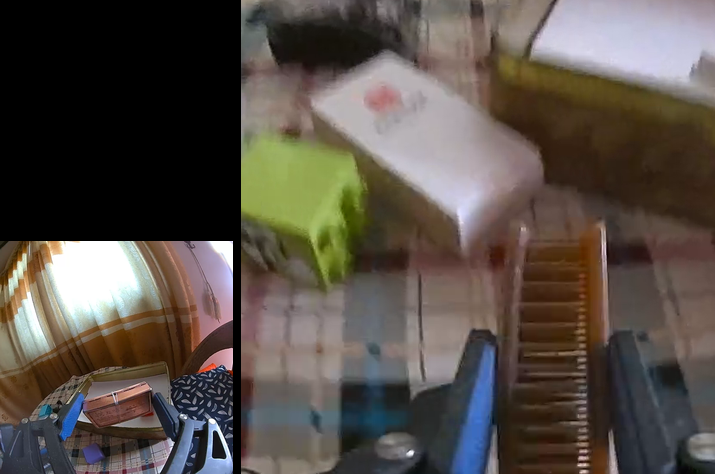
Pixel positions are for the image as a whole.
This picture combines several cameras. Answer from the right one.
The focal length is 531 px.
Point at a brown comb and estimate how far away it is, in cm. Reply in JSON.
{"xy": [558, 417], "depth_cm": 10.2}
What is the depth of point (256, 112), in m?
0.202
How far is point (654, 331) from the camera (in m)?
0.167
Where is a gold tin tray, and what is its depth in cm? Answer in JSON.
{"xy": [703, 166], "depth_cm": 17.4}
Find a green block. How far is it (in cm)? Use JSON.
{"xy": [288, 206], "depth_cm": 14.0}
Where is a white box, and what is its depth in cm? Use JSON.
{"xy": [427, 145], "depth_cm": 16.9}
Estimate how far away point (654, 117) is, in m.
0.163
